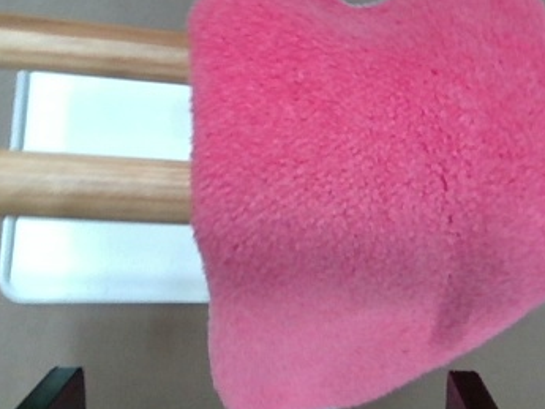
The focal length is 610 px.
**Please state the horizontal and vertical adjustment that aligns the gripper's axis with the fleece. Report lengths in inches. Reply in plain English.**
Move 1.2 inches right and 2.4 inches up to align with the fleece.

**Depth reading at the fleece in inches? Reply in plain English.**
The depth is 5.2 inches.

